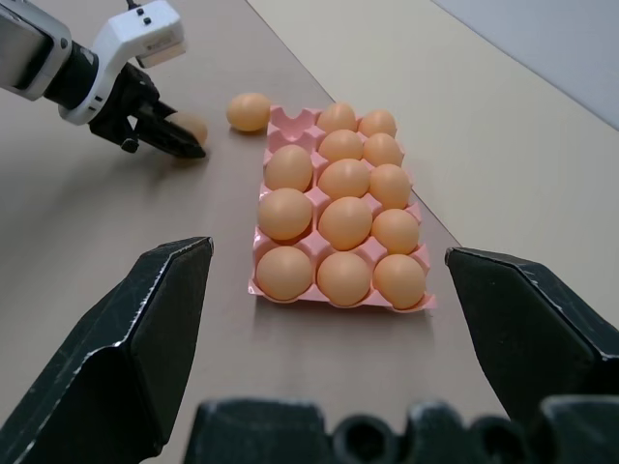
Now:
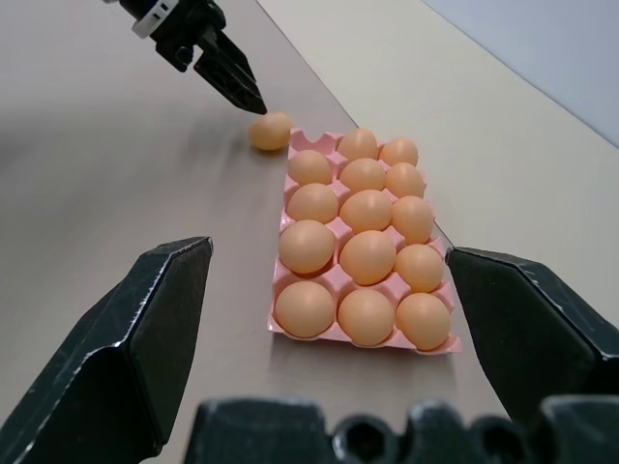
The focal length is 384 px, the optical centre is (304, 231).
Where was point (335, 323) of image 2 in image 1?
[313, 285]
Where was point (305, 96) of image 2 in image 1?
[284, 74]
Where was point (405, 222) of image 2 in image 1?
[382, 189]
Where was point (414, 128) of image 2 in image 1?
[393, 102]
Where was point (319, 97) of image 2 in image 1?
[298, 75]
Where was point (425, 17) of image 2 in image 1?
out of view
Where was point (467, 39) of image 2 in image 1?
[447, 14]
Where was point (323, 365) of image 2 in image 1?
[305, 327]
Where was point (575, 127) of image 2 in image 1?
[553, 97]
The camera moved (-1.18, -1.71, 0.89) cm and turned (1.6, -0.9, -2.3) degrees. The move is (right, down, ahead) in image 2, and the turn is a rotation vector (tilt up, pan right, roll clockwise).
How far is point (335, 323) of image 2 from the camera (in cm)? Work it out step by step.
In image 1: (313, 285)
Lens distortion: small
Corrected for the turn = (313, 285) rotated by (-1.6, 0.9, 2.3) degrees = (317, 296)
Parallax in y = 296 − 323 = -27 px
Pixels from centre = 296 − 231 = 65 px
Depth = (focal length × move down − pixels from centre × move ahead) ÷ parallax = (384 × (-1.71) − 65 × 0.89) ÷ (-27) = (-656.64 − 57.85) ÷ (-27) = -714.49 ÷ (-27) = 26.5 cm
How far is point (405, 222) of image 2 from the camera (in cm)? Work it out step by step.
In image 1: (382, 189)
Lens distortion: small
Corrected for the turn = (382, 189) rotated by (-1.6, 0.9, 2.3) degrees = (390, 203)
Parallax in y = 203 − 222 = -19 px
Pixels from centre = 203 − 231 = -28 px
Depth = (focal length × move down − pixels from centre × move ahead) ÷ parallax = (384 × (-1.71) − (-28) × 0.89) ÷ (-19) = (-656.64 − (-24.92)) ÷ (-19) = -631.72 ÷ (-19) = 33.2 cm
